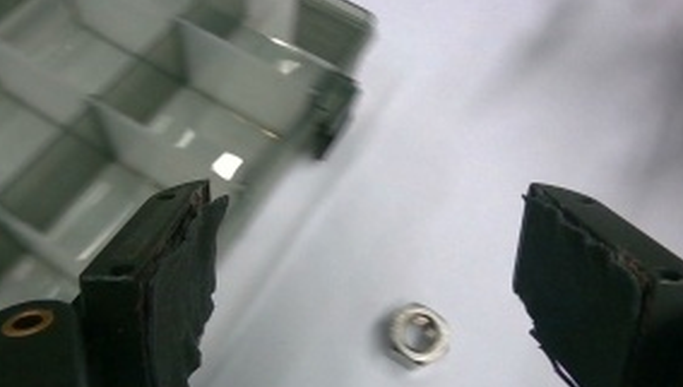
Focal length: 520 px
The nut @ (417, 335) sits 19.8 cm from the camera.
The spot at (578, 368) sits 8.4 cm from the camera.
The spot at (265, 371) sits 18.8 cm from the camera.
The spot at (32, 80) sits 19.2 cm from the camera.
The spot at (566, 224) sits 8.7 cm from the camera.
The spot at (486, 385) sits 19.9 cm from the camera.
